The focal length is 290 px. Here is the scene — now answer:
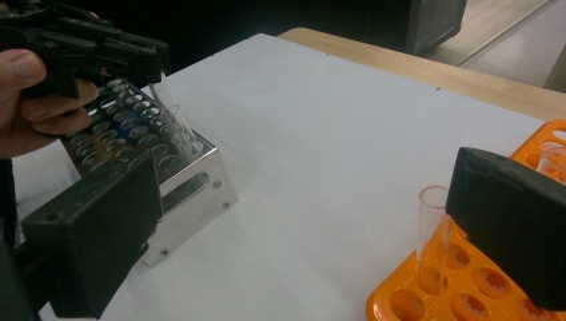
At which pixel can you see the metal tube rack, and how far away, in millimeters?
[200, 177], 261 millimeters

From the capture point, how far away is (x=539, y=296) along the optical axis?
2.49 inches

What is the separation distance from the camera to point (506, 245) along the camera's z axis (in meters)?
0.070

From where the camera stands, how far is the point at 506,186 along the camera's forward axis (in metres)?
0.067

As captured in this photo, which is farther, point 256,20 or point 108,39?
point 256,20

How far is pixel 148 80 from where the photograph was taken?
8.58 inches

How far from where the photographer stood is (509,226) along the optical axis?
0.224 ft

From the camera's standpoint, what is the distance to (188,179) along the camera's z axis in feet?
0.846

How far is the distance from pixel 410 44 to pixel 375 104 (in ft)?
4.345

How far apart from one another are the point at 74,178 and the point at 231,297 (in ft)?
0.907

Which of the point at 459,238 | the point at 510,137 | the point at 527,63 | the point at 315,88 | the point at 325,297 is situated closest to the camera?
the point at 459,238

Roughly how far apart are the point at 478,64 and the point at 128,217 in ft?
6.759

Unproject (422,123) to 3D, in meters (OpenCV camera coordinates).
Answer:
(0.165, -0.043, 0.341)

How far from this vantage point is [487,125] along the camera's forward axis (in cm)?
32.2

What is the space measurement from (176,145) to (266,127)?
0.150 meters

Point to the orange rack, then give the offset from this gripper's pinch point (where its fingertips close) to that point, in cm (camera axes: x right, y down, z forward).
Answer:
(426, 297), offset (7.3, 7.1, 5.1)

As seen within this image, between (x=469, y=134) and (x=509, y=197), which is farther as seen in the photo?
(x=469, y=134)

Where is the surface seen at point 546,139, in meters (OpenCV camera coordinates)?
(0.212, -0.017, 0.232)

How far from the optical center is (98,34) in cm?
22.8
